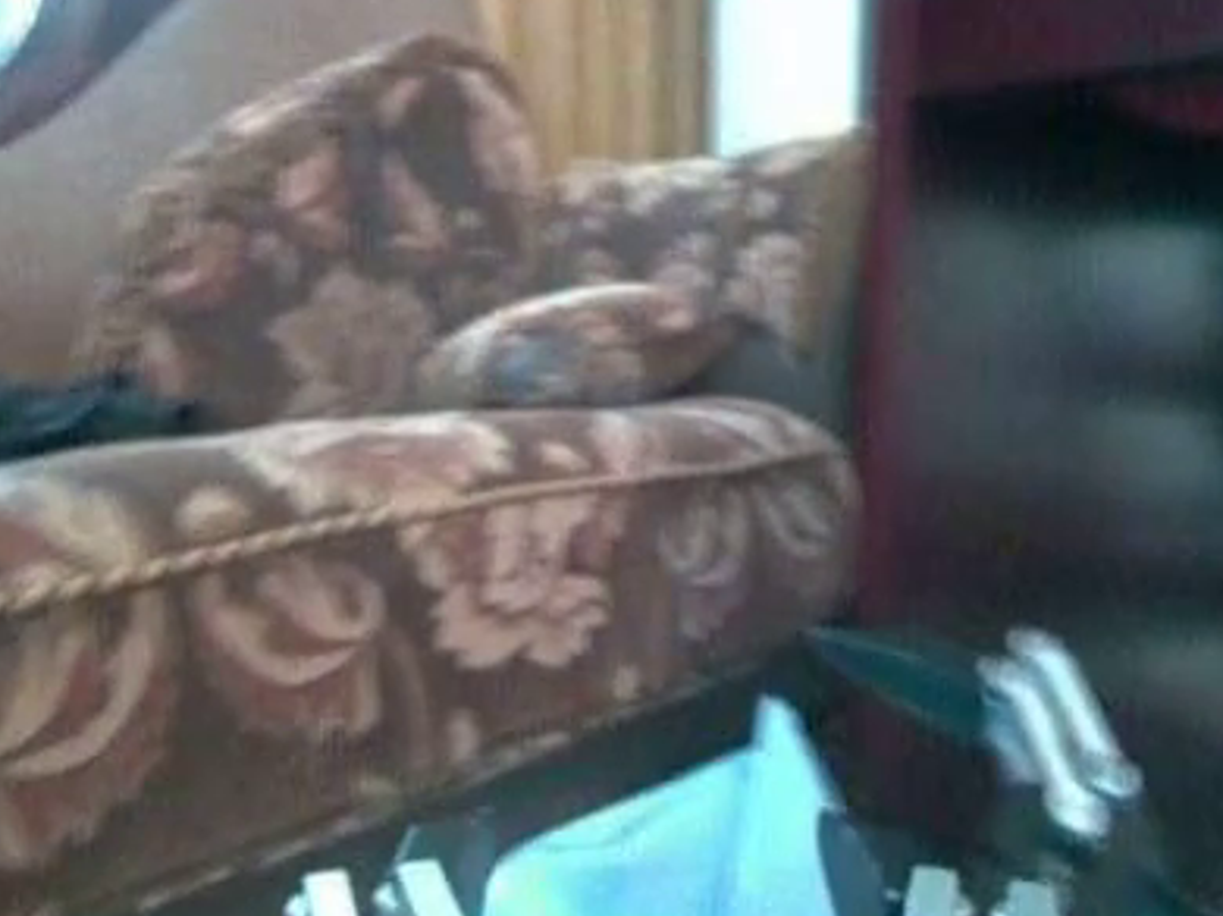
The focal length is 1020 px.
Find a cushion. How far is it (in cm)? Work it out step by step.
Location: (600, 346)
Endpoints: (435, 350), (730, 339)
Span in the image = √((730 - 435)² + (350 - 339)²) = 295 px
True span ≈ 38.1 cm
Depth = focal length · true span / span in the image = 1020 · 38.1 / 295 = 131.7 cm
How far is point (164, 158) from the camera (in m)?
1.516
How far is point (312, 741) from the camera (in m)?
0.724
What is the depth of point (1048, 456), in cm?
87.3
